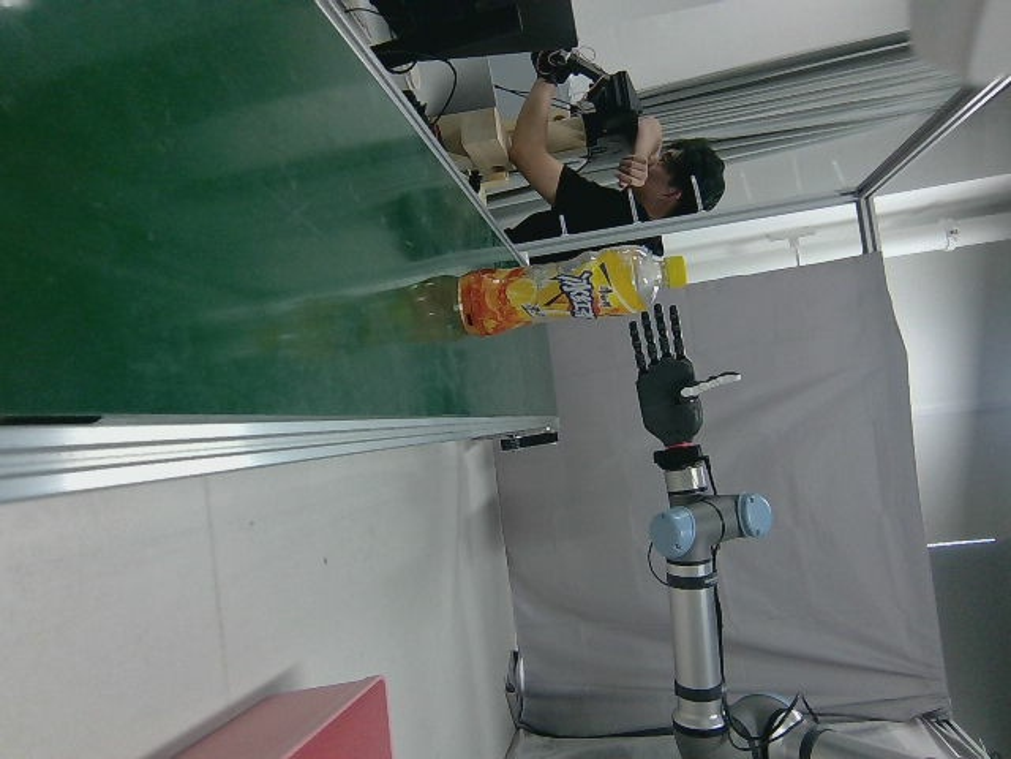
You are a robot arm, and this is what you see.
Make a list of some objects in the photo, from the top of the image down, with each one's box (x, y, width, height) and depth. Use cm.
- orange drink bottle: [458, 245, 229, 90]; 71.9 cm
- gray curtain: [496, 256, 453, 481]; 157.6 cm
- red box: [179, 677, 213, 82]; 63.7 cm

